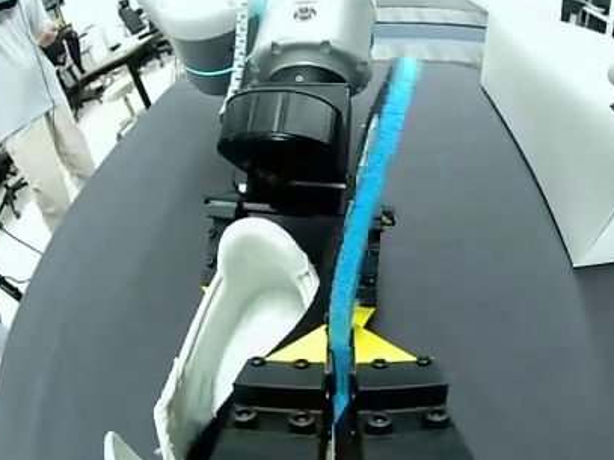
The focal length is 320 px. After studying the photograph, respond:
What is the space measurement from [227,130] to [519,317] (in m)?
0.251

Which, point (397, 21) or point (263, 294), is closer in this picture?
point (263, 294)

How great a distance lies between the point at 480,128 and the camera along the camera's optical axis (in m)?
0.365

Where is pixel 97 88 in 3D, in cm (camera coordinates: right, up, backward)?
(-307.6, 193.0, -347.5)

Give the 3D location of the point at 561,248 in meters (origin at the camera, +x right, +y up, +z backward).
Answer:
(0.243, -0.022, -0.232)

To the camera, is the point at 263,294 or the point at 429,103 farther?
the point at 429,103

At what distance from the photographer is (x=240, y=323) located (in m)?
0.211

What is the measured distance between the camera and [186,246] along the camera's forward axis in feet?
1.053

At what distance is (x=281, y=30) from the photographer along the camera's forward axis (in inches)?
7.55

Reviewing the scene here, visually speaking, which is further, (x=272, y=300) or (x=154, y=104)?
(x=154, y=104)

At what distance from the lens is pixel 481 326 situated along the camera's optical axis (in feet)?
0.694

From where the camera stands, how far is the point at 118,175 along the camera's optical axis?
1.467 ft

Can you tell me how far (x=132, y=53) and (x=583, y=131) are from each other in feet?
5.873

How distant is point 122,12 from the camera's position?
2953 mm

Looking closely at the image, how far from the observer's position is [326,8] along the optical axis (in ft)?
0.614

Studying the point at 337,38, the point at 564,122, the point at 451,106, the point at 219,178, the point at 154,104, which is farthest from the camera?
the point at 154,104

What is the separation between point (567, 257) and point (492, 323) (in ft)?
0.370

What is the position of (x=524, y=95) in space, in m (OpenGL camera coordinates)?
(0.260, 0.161, -0.292)

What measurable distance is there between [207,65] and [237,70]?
84 mm

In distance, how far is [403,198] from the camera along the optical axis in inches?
12.20

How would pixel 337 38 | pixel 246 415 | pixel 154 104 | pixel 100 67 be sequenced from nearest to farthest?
pixel 246 415 → pixel 337 38 → pixel 154 104 → pixel 100 67

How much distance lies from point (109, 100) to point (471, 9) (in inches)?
97.80

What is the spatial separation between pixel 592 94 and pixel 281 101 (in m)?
0.248
